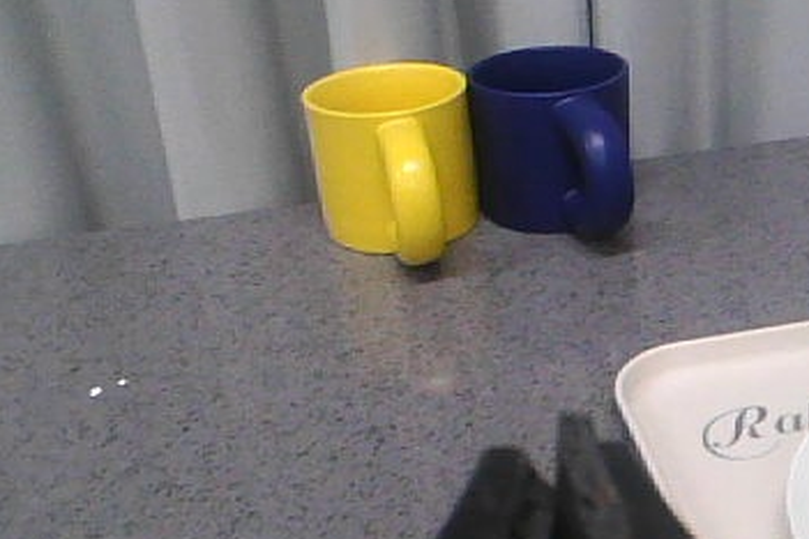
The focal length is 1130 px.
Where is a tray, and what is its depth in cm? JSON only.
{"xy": [720, 411], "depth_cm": 45.4}
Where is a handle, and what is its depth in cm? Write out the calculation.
Location: (402, 139)
Edges: (400, 117), (425, 263)
Apparent size = √((425 - 400)² + (263 - 117)²) = 148 px
True size ≈ 7.4 cm
Depth = focal length × true size / apparent size = 1130 × 7.4 / 148 = 56.5 cm
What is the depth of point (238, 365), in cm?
51.6
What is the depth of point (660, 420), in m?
0.452
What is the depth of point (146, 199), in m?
0.692
